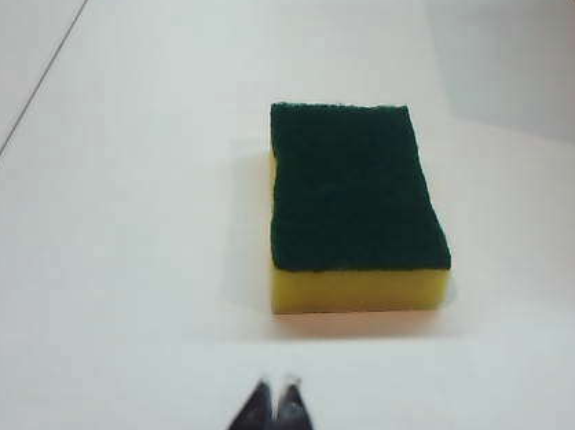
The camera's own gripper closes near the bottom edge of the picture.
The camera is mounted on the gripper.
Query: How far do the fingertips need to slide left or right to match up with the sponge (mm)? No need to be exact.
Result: right by 16 mm
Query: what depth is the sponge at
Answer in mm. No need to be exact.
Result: 245 mm
